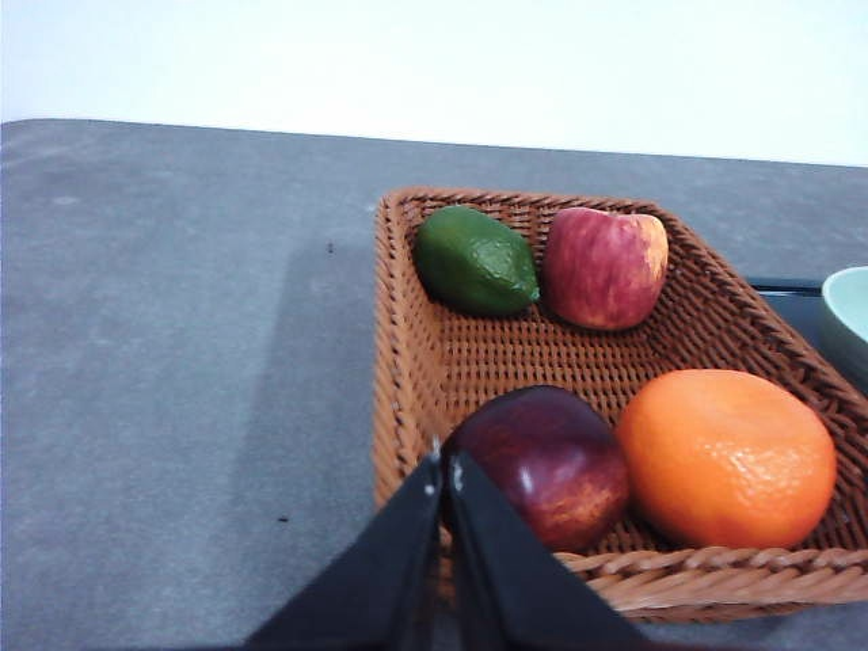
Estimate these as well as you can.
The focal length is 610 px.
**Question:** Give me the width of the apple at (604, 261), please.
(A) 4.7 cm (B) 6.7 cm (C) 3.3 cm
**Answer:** (B) 6.7 cm

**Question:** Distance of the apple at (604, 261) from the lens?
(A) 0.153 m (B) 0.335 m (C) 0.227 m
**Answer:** (B) 0.335 m

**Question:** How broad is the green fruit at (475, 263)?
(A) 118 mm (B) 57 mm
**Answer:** (B) 57 mm

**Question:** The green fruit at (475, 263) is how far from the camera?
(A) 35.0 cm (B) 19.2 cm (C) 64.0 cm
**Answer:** (A) 35.0 cm

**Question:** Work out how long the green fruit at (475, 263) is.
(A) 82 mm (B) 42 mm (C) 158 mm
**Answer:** (A) 82 mm

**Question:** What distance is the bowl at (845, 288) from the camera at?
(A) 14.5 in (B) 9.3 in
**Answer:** (A) 14.5 in

